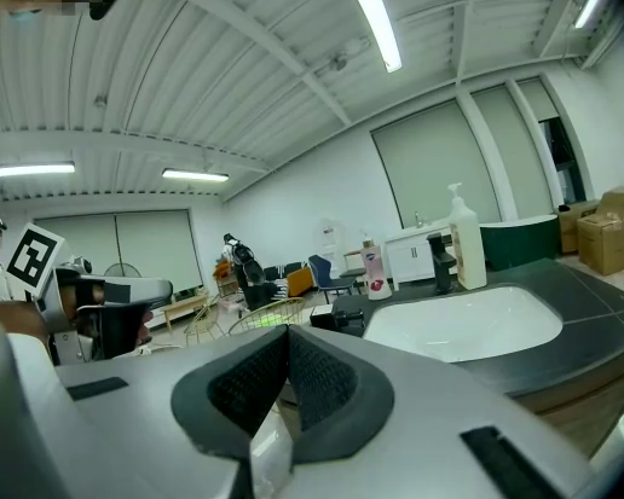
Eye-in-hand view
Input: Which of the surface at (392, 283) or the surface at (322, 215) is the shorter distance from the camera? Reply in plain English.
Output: It looks like the surface at (392, 283) is nearer.
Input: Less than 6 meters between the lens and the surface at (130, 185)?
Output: yep
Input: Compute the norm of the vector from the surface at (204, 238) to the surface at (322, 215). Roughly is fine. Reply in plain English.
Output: Just about 3.0 meters.
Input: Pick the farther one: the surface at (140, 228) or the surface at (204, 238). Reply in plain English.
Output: It would be the surface at (204, 238).
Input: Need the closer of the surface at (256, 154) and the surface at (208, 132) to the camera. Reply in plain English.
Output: Closer: the surface at (208, 132)
